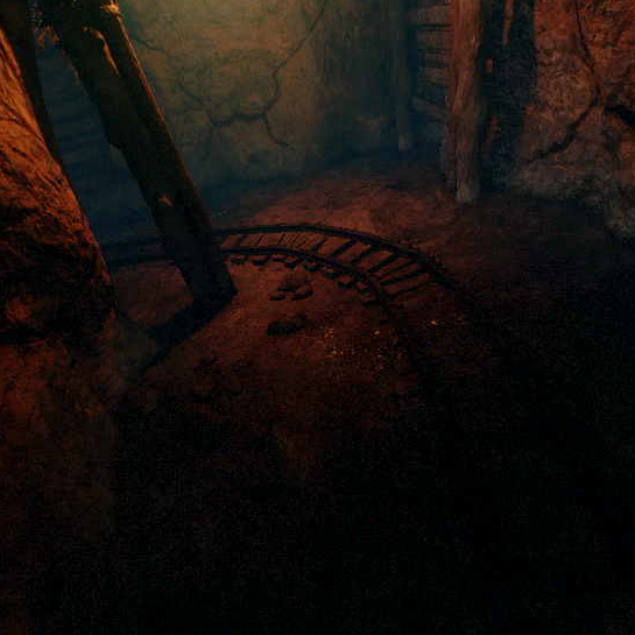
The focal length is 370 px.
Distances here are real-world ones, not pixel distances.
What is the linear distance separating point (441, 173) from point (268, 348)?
499 centimetres

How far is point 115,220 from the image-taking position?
9.09 meters

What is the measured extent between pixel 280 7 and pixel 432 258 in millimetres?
5971

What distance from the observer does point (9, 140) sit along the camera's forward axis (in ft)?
8.54

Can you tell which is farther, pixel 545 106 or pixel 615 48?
pixel 545 106

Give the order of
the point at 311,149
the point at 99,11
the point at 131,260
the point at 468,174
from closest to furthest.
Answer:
the point at 99,11
the point at 468,174
the point at 131,260
the point at 311,149

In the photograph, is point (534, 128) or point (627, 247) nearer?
point (627, 247)

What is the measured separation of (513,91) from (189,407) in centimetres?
590

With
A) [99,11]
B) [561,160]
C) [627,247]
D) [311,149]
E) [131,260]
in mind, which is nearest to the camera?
[99,11]

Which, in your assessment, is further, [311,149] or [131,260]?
[311,149]

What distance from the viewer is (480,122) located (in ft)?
17.2

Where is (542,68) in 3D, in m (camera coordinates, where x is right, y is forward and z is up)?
(2.85, 4.85, 3.14)

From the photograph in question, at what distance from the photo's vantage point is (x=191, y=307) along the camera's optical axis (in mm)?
5051

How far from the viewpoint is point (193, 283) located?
4.68 m

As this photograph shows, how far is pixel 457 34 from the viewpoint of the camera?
4813 millimetres

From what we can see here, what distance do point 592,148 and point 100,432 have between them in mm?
6087

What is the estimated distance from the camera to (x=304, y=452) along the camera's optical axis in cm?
296

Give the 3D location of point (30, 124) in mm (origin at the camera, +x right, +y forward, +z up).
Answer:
(-2158, 2940, 1448)

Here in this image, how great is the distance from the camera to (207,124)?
28.0ft

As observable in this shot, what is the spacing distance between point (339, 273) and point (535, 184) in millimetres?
3137

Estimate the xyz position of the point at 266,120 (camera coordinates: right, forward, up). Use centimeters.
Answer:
(-110, 839, 425)

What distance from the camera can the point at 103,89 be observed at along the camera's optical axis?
349cm

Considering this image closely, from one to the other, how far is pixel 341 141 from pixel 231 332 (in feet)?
20.4
